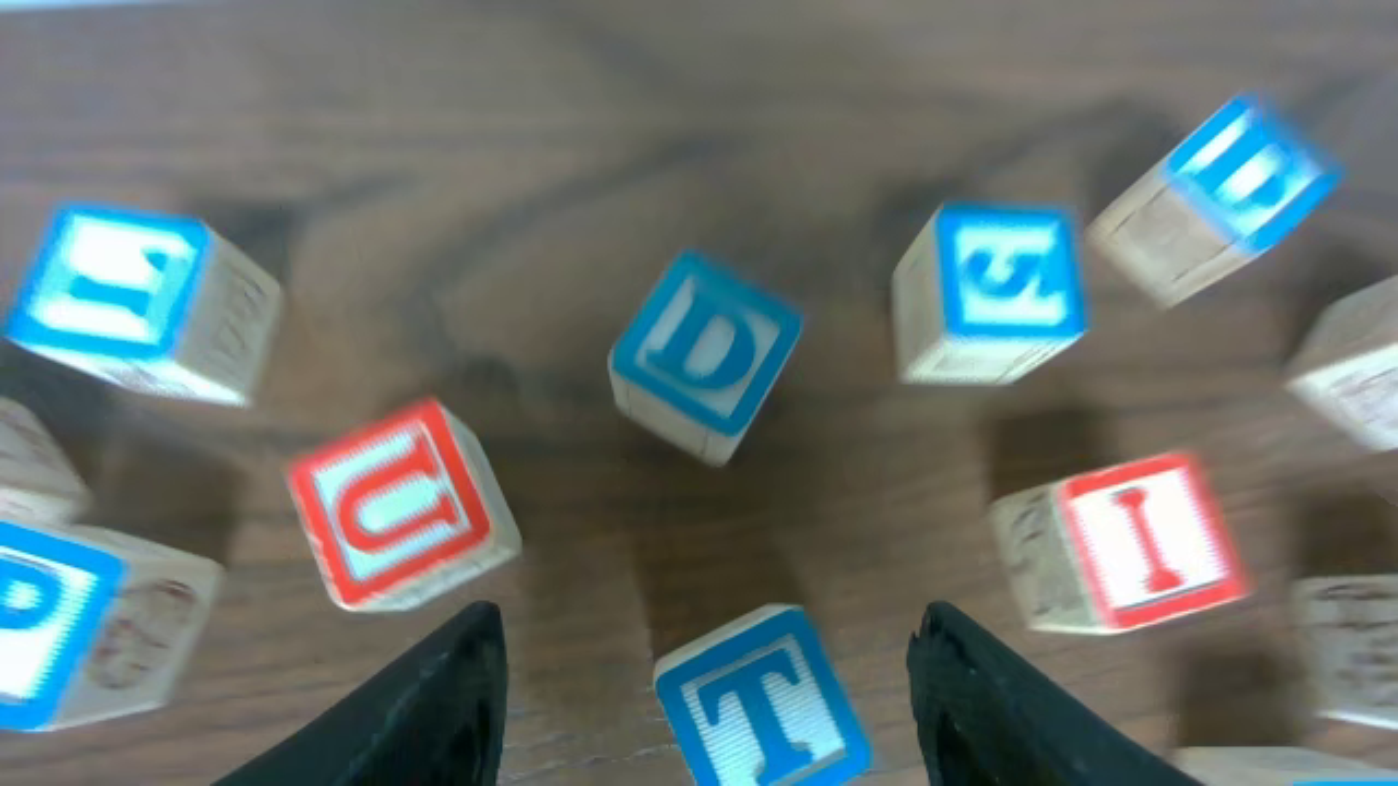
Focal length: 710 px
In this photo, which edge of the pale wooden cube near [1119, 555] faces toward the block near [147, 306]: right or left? Left
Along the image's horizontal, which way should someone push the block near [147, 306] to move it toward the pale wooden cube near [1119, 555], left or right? Right
